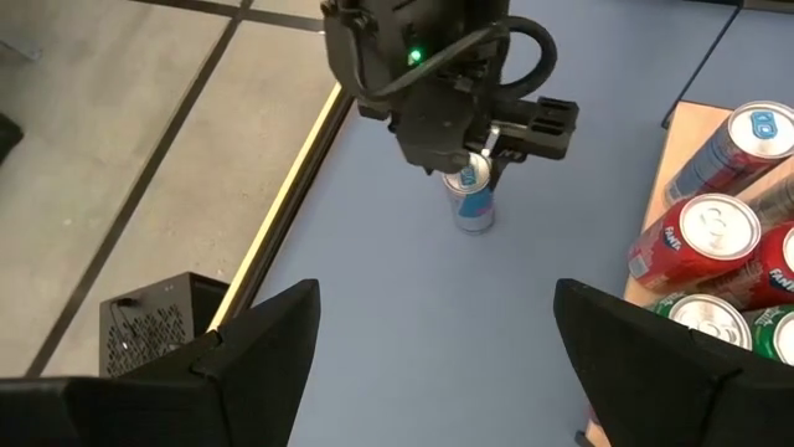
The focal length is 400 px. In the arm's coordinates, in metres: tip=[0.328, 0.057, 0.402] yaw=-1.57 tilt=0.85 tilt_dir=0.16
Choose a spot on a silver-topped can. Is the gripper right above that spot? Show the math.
Silver-topped can: pixel (771, 322)
Where the gripper would land: (474, 407)
Offset right in the picture ≈ 0.221 m
Offset up in the picture ≈ 0.041 m
Picture right, in the arm's axes = (cos(yaw), sin(yaw)) = (cos(-1.57), sin(-1.57)) = (0.001, -1.000)
Picture up, in the arm's axes = (-sin(yaw), cos(yaw)) = (1.000, 0.001)
Move = offset right * picture right + offset up * picture up = 0.221 * (0.001, -1.000) + 0.041 * (1.000, 0.001) = (0.041, -0.221) m
New position = tip + move = (0.328, 0.057) + (0.041, -0.221) = (0.369, -0.164) m
Length of the move = sqrt(0.041^2 + (-0.221)^2) = 0.225 m
Lined up (within 0.02 m)? 0.225 >= 0.02, so no
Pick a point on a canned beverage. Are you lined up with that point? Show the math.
Canned beverage: pixel (699, 242)
Where the gripper would land: (474, 407)
Offset right in the picture ≈ 0.188 m
Offset up in the picture ≈ 0.102 m
Picture right, in the arm's axes = (cos(yaw), sin(yaw)) = (cos(-1.57), sin(-1.57)) = (0.001, -1.000)
Picture up, in the arm's axes = (-sin(yaw), cos(yaw)) = (1.000, 0.001)
Move = offset right * picture right + offset up * picture up = 0.188 * (0.001, -1.000) + 0.102 * (1.000, 0.001) = (0.102, -0.188) m
New position = tip + move = (0.328, 0.057) + (0.102, -0.188) = (0.430, -0.131) m
Length of the move = sqrt(0.102^2 + (-0.188)^2) = 0.214 m
Lined up (within 0.02 m)? 0.214 >= 0.02, so no
